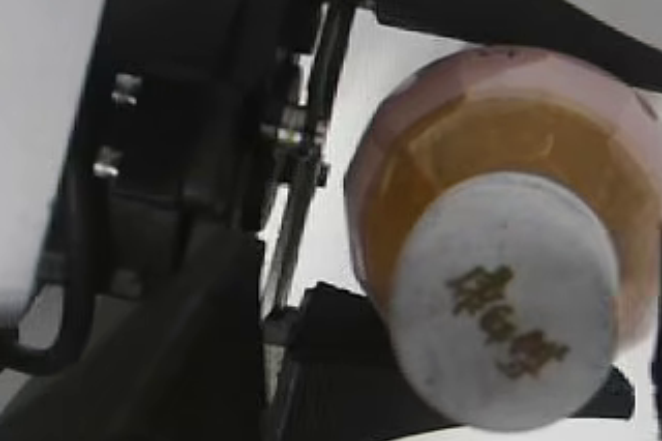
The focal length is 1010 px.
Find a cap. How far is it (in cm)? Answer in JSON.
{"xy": [505, 274], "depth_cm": 12.3}
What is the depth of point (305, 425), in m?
0.181
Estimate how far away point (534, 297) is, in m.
0.123
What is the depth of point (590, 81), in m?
0.173
